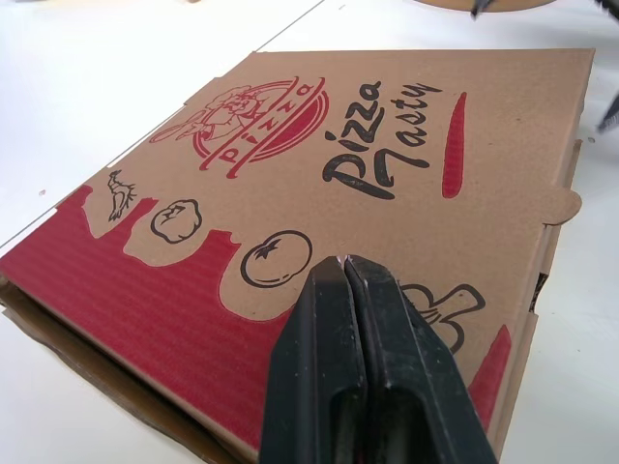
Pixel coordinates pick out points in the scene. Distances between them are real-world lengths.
Q: how far is it pixel 539,129 to pixel 371,275
Round it.
A: 3 inches
Q: camera distance: the lid located at 387,145 less than pixel 452,230?
A: No
